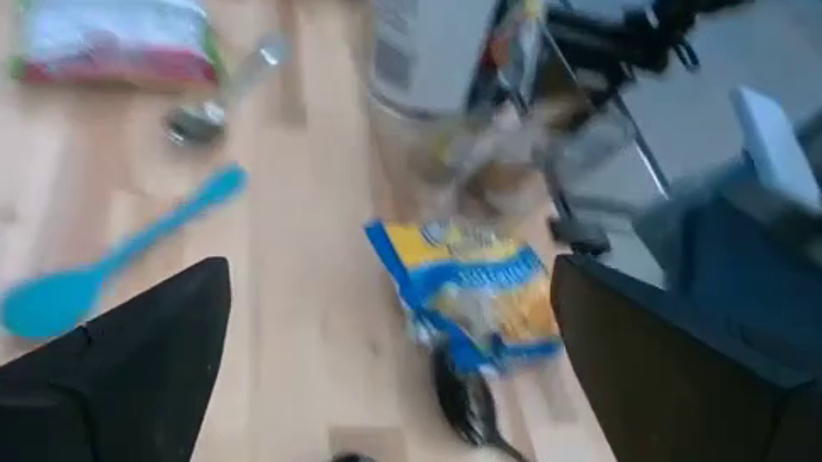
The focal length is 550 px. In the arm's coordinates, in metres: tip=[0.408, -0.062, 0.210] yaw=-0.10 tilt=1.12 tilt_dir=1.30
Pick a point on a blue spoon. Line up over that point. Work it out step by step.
Blue spoon: pixel (118, 257)
Spot straight below the gripper: below the image
Gap right in the image ≈ -0.085 m
Gap up in the image ≈ 0.126 m
Image right, in the arm's axes = (cos(yaw), sin(yaw)) = (cos(-0.10), sin(-0.10)) = (0.995, -0.100)
Image up, in the arm's axes = (-sin(yaw), cos(yaw)) = (0.100, 0.995)
Move = gap right × image right + gap up × image up = -0.085 × (0.995, -0.100) + 0.126 × (0.100, 0.995) = (-0.072, 0.134) m
New position = tip + move = (0.408, -0.062) + (-0.072, 0.134) = (0.336, 0.072) m
Length of the move = √((-0.072)² + 0.134²) = 0.152 m
Lined up already (within 0.02 m)? 0.152 ≥ 0.02, so no
